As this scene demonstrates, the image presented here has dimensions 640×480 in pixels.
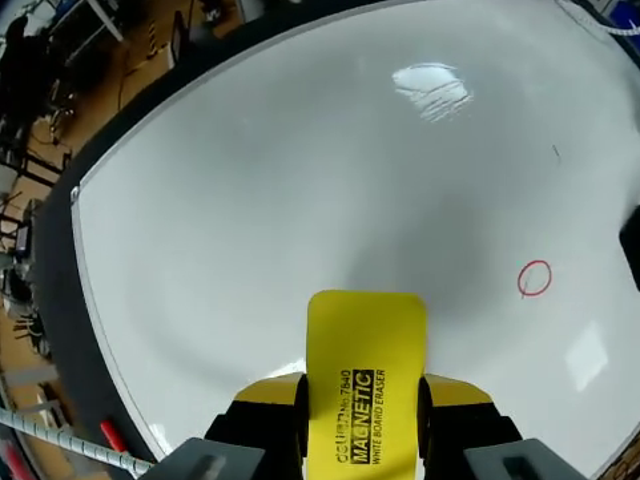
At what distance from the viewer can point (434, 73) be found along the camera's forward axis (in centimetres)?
19.9

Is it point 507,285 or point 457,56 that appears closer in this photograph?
point 507,285

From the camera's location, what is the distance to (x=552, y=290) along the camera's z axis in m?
0.152

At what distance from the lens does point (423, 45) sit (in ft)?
0.679

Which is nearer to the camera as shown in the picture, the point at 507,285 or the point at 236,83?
the point at 507,285

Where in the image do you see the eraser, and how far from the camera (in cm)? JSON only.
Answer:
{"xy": [363, 396], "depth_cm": 9.1}

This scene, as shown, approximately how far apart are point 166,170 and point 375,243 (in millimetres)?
187

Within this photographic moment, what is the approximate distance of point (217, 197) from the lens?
202mm

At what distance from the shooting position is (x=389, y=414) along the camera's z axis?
0.088 metres

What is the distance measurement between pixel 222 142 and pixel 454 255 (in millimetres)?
196

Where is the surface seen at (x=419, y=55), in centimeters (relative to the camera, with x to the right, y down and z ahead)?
(8.3, -17.2, 20.5)

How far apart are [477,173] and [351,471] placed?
0.654 feet

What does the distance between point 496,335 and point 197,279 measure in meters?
0.216

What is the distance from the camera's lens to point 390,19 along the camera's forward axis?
0.721 feet

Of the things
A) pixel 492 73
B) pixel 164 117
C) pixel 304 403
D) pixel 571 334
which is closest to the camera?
pixel 304 403

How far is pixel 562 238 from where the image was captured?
0.517 feet

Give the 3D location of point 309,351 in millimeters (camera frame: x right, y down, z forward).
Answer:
(-5, 41, 98)

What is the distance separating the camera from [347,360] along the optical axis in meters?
0.095
